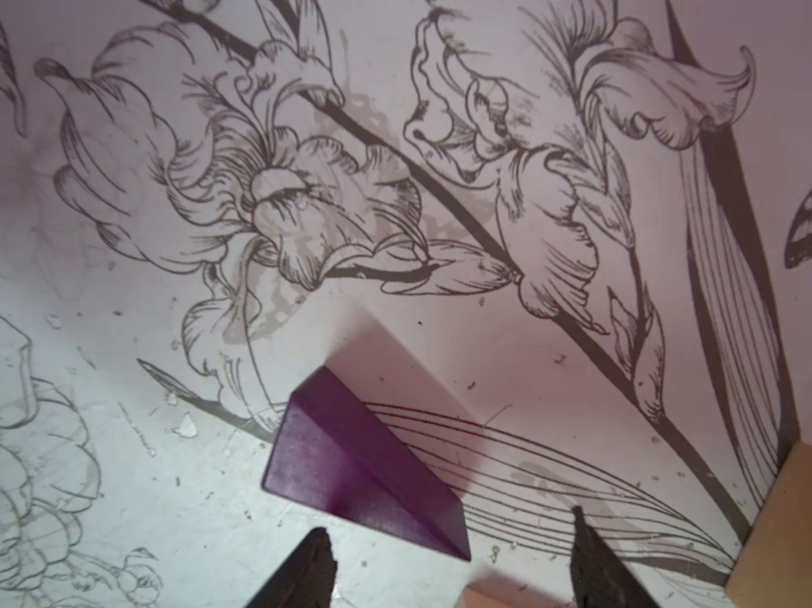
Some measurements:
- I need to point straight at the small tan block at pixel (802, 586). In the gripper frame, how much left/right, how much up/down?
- 11.2 cm to the right, 3.5 cm down.
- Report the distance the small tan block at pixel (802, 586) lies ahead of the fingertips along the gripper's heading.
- Approx. 1.4 cm.
